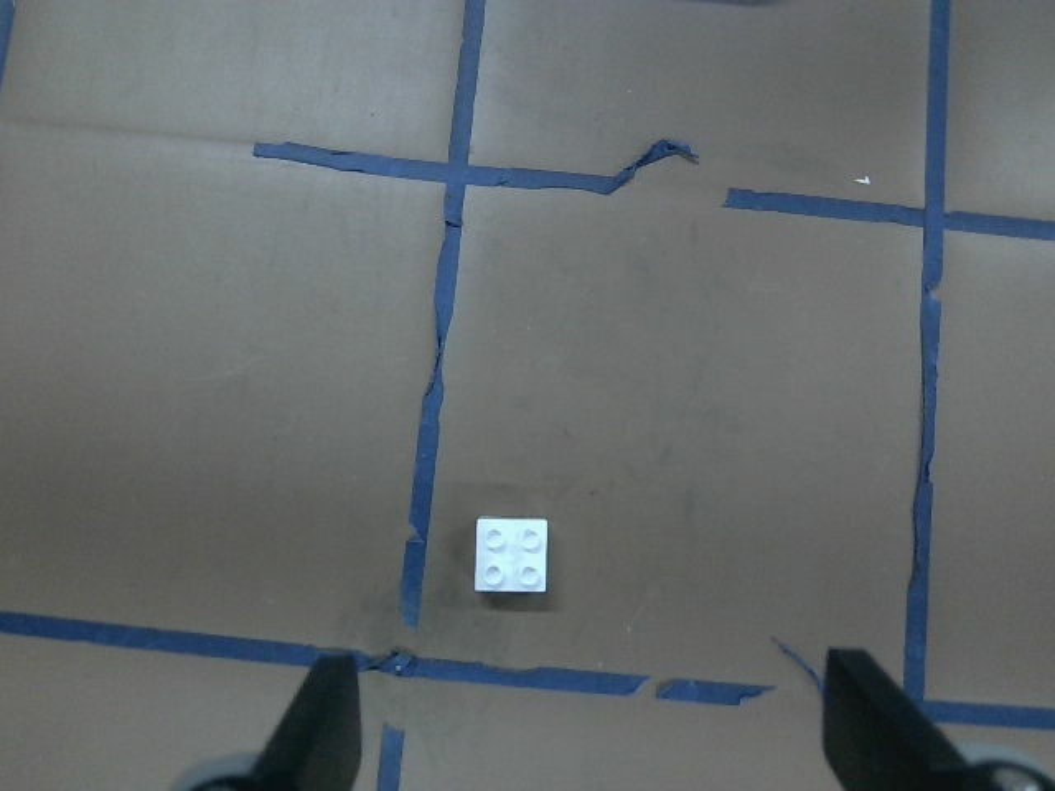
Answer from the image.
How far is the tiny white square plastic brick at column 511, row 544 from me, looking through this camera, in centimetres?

about 34.2 centimetres

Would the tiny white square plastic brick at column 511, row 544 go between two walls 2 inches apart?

yes

